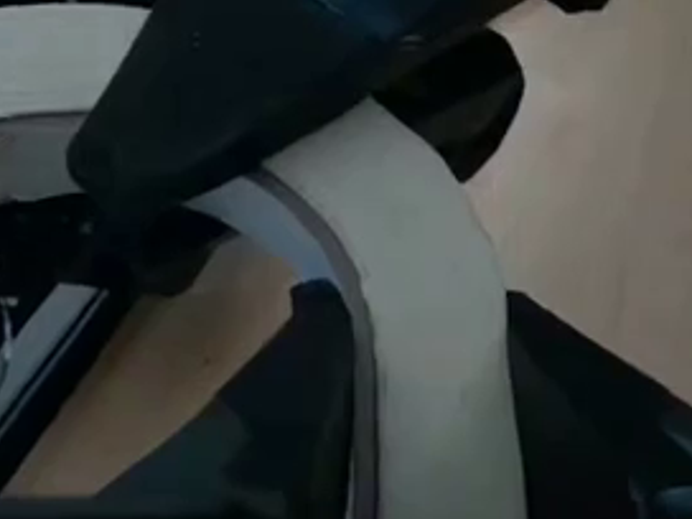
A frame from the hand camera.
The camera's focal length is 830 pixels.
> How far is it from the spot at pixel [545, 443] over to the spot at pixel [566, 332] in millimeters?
13 millimeters.
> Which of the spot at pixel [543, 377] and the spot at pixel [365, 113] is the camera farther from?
The spot at pixel [365, 113].
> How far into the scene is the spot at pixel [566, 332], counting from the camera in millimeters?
94 millimeters.
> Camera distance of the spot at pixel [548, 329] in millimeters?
94 millimeters.
